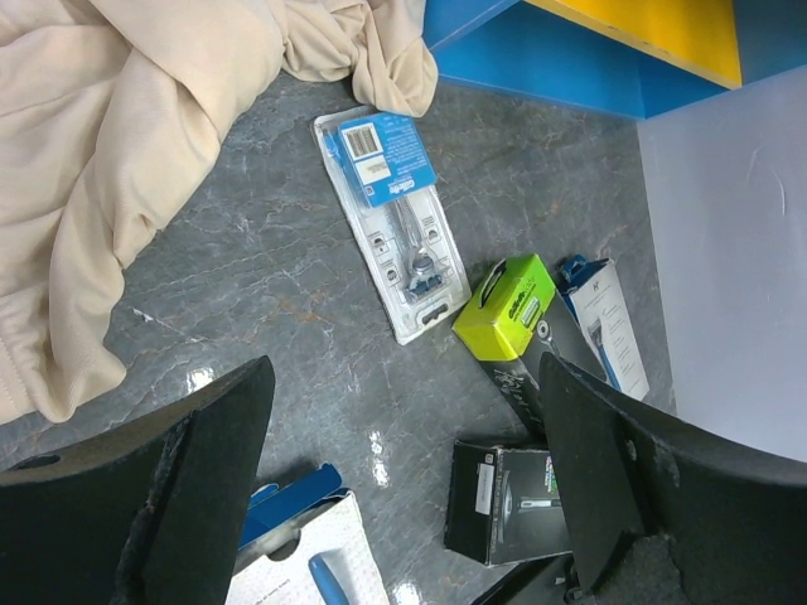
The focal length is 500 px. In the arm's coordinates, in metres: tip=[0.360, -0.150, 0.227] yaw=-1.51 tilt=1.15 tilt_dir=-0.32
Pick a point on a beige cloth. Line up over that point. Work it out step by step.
Beige cloth: at (124, 93)
Spot straight below the gripper: (193, 369)
Gap right in the picture ≈ -0.056 m
Gap up in the picture ≈ 0.150 m
Picture right, in the arm's axes = (cos(yaw), sin(yaw)) = (cos(-1.51), sin(-1.51)) = (0.061, -0.998)
Picture up, in the arm's axes = (-sin(yaw), cos(yaw)) = (0.998, 0.061)
Move = gap right × picture right + gap up × picture up = -0.056 × (0.061, -0.998) + 0.150 × (0.998, 0.061) = (0.146, 0.065) m
New position = tip + move = (0.360, -0.150) + (0.146, 0.065) = (0.506, -0.085) m
Distance to move = √(0.146² + 0.065²) = 0.160 m
Lined up before the move (within 0.02 m)? 0.160 ≥ 0.02, so no
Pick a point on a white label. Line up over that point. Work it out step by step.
White label: at (486, 469)
Spot straight below the gripper: (193, 369)
Gap right in the picture ≈ 0.237 m
Gap up in the picture ≈ -0.087 m
Picture right, in the arm's axes = (cos(yaw), sin(yaw)) = (cos(-1.51), sin(-1.51)) = (0.061, -0.998)
Picture up, in the arm's axes = (-sin(yaw), cos(yaw)) = (0.998, 0.061)
Move = gap right × picture right + gap up × picture up = 0.237 × (0.061, -0.998) + (-0.087) × (0.998, 0.061) = (-0.072, -0.242) m
New position = tip + move = (0.360, -0.150) + (-0.072, -0.242) = (0.288, -0.392) m
Distance to move = √((-0.072)² + (-0.242)²) = 0.252 m
Lined up before the move (within 0.02 m)? 0.252 ≥ 0.02, so no
